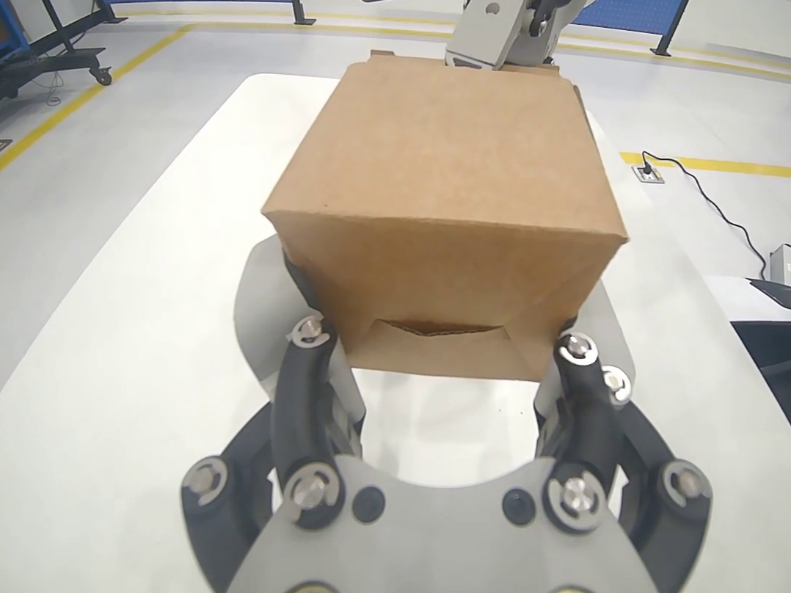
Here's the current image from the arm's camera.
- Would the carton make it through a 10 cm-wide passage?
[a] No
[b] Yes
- b
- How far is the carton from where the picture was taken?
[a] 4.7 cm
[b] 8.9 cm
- b
